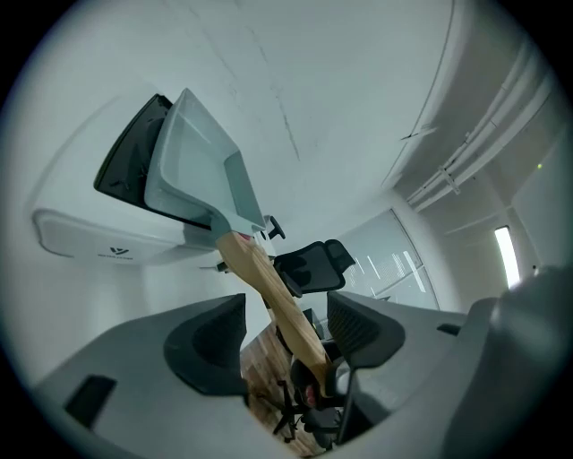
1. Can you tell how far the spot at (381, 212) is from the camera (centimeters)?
200.2 cm
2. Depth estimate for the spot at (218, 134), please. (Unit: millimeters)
207 mm
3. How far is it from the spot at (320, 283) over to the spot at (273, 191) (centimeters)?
75.5 cm
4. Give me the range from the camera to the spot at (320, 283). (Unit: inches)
38.7 in
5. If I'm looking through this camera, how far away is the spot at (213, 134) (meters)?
0.200 m
